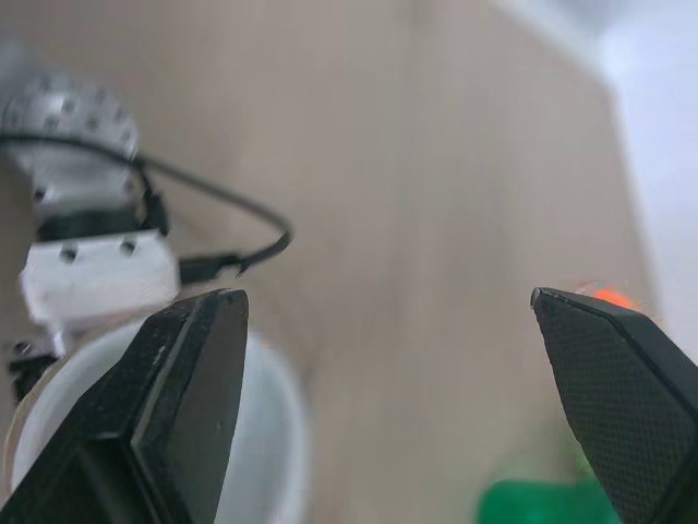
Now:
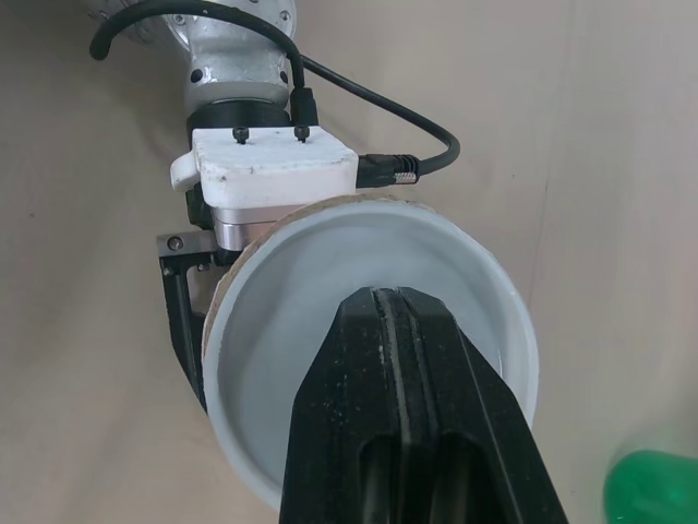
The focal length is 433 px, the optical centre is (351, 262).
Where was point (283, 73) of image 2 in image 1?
[127, 184]
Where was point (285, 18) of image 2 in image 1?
[127, 137]
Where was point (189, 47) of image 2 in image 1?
[30, 171]
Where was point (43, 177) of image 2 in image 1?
out of view
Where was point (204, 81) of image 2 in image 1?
[46, 200]
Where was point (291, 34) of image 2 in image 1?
[134, 150]
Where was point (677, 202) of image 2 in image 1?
[482, 253]
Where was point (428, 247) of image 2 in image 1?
hidden
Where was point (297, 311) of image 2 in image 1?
hidden
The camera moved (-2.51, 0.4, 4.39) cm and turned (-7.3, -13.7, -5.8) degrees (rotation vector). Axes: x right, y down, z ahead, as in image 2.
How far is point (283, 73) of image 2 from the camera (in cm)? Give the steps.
Match in image 1: (127, 184)
Lens distortion: small
Corrected for the turn = (127, 184) rotated by (7.3, 13.7, 5.8) degrees = (252, 118)
Shift in y = 118 - 73 = 45 px
Pixels from centre = 118 - 262 = -144 px
Depth = (focal length × move down - pixels from centre × move ahead) / shift = (433 × 0.4 - (-144) × 4.39) / 45 = (173.2 - (-632.16)) / 45 = 805.36 / 45 = 17.9 cm
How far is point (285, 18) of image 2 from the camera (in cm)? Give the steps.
Match in image 1: (127, 137)
Lens distortion: small
Corrected for the turn = (127, 137) rotated by (7.3, 13.7, 5.8) degrees = (254, 72)
Shift in y = 72 - 18 = 54 px
Pixels from centre = 72 - 262 = -190 px
Depth = (focal length × move down - pixels from centre × move ahead) / shift = (433 × 0.4 - (-190) × 4.39) / 54 = (173.2 - (-834.1)) / 54 = 1007.3 / 54 = 18.7 cm
